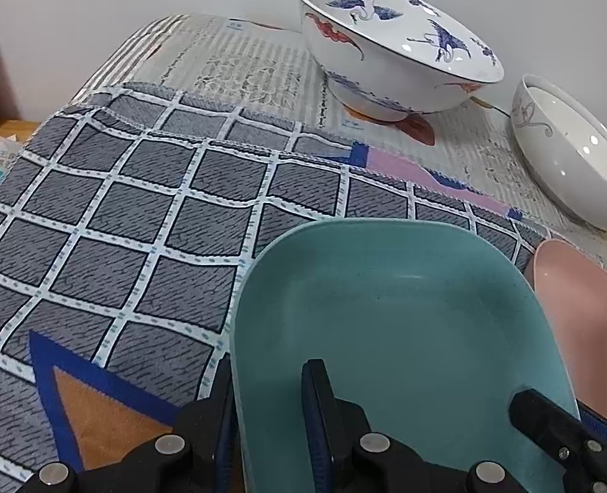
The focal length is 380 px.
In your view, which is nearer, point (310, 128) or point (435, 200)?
point (435, 200)

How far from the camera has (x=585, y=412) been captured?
120 millimetres

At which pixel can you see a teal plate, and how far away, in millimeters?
(394, 333), 158 millimeters

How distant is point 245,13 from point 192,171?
0.252 m

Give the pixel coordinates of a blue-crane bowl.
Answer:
(399, 42)

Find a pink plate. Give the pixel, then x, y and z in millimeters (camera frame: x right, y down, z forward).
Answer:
(593, 326), at (224, 55, 227)

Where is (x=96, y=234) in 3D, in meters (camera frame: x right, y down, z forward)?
(-0.098, -0.007, 0.163)

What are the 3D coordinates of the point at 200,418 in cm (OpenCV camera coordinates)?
(-2.5, 4.2, 8.5)

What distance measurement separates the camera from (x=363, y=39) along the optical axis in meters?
0.207

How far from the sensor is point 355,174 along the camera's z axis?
0.222 m

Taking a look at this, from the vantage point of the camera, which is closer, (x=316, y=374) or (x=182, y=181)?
(x=316, y=374)

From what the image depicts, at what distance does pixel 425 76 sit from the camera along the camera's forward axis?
0.714ft

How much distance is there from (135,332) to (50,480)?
8.3 cm

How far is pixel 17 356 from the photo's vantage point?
0.358ft

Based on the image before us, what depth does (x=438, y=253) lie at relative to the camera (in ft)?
0.566

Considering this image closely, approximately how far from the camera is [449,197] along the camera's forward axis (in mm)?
237

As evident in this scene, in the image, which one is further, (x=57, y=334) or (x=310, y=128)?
(x=310, y=128)

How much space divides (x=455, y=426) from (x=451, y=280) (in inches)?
2.69

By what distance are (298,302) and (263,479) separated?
70mm

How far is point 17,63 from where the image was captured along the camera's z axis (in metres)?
0.371
